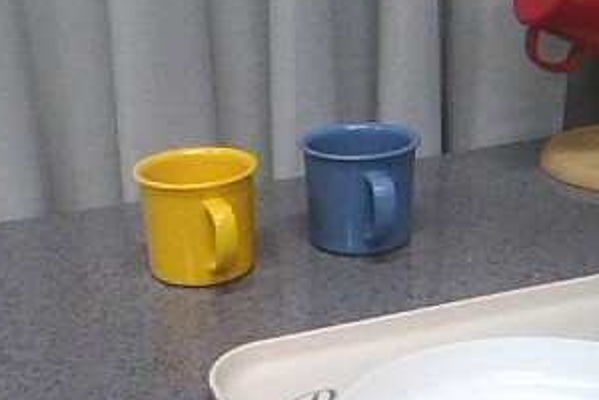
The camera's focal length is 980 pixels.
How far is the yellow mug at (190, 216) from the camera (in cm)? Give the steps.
Actual size ≈ 6.8 cm
Endpoints: (144, 216), (254, 216)
Apparent size = 254 - 144 = 110 px
Depth = focal length * actual size / apparent size = 980 * 6.8 / 110 = 60.6 cm
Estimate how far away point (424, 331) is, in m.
0.52
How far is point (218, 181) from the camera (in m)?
0.63
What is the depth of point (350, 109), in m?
0.80
